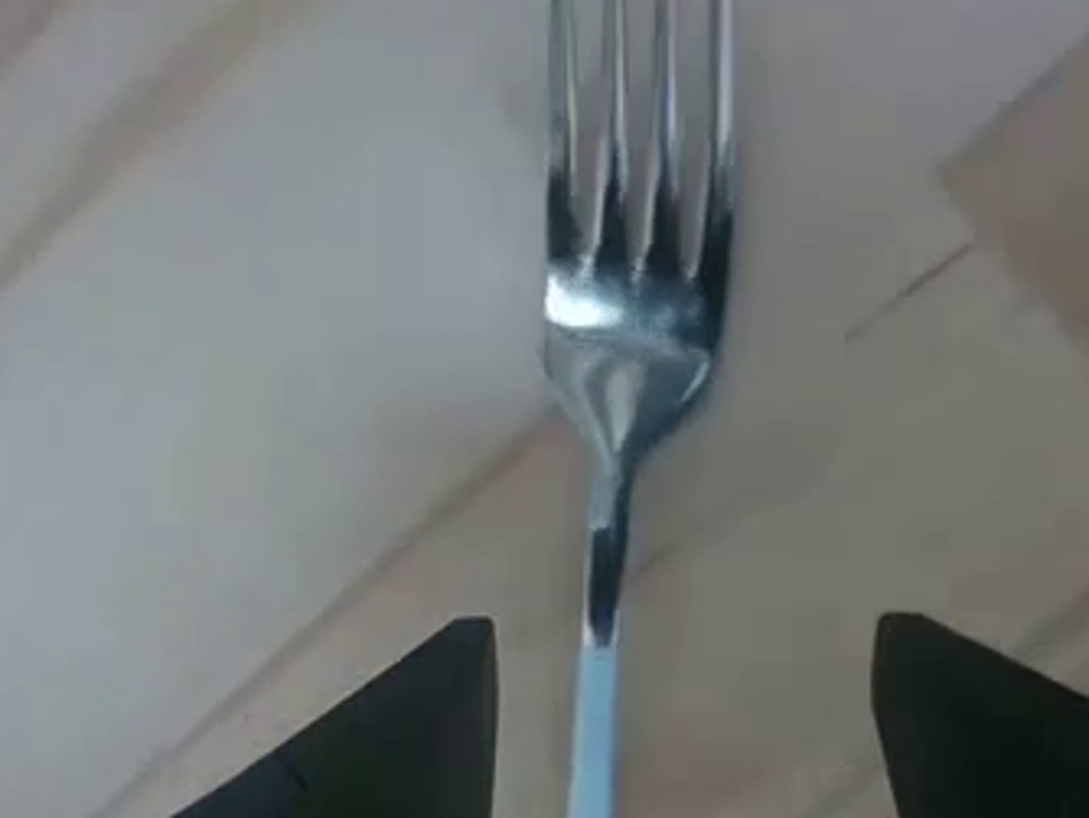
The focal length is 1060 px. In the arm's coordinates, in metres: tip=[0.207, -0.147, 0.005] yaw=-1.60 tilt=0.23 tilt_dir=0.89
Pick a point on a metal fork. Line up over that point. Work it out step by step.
Metal fork: pixel (621, 373)
Going straight down, the gripper lands at: (708, 574)
Error right in the image ≈ -0.012 m
Error up in the image ≈ 0.026 m
Image right, in the arm's axes = (cos(yaw), sin(yaw)) = (cos(-1.60), sin(-1.60)) = (-0.029, -1.000)
Image up, in the arm's axes = (-sin(yaw), cos(yaw)) = (1.000, -0.029)
Move = error right × image right + error up × image up = -0.012 × (-0.029, -1.000) + 0.026 × (1.000, -0.029) = (0.026, 0.011) m
Goal = tip + move = (0.207, -0.147) + (0.026, 0.011) = (0.233, -0.136) m
Length of the move = √(0.026² + 0.011²) = 0.028 m
Lined up to begin with (within 0.02 m)? 0.028 ≥ 0.02, so no
